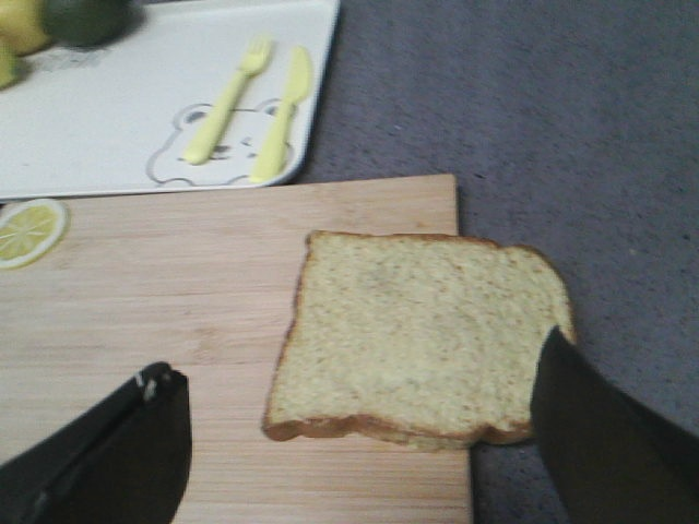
To get to the bread at (418, 332), must the plate at (101, 120) move right or left in the picture?

Right

If the goal is to widen the gap to the plate at (101, 120), should the gripper travel up or down in the image?

Down

Quick one: is the plate at (101, 120) closer to the lens than the bread at (418, 332), or farther?

Farther

is the plate at (101, 120) down or up from the bread at (418, 332) in the photo? one word answer

Up

